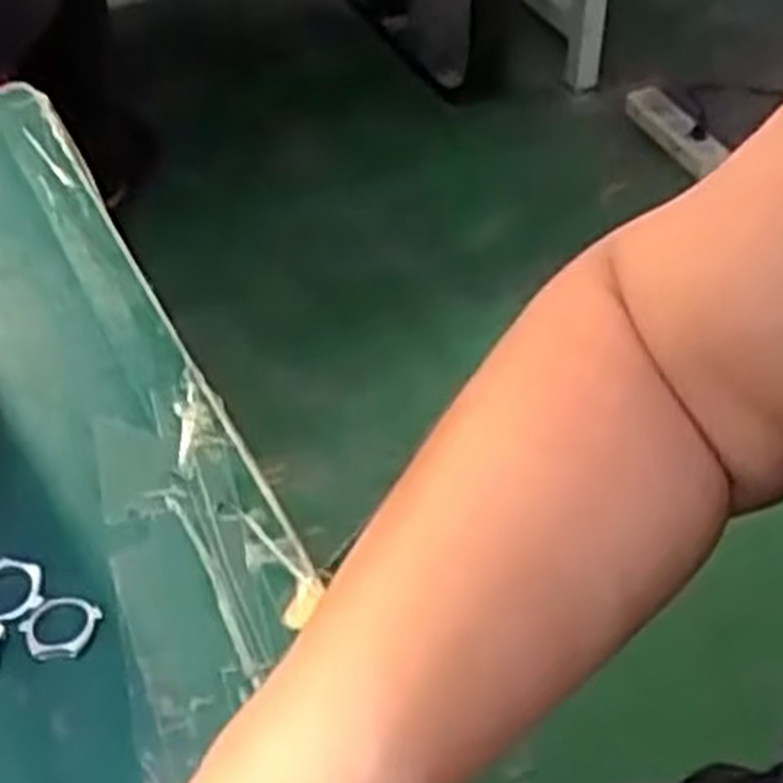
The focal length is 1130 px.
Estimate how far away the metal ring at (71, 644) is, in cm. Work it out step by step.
Opposite edges: (18, 627), (97, 627)
Physical size ≈ 2.4 cm
Size in the image = 97 - 18 = 79 px
Distance from the camera = focal length · physical size / size in the image = 1130 · 2.4 / 79 = 34.3 cm
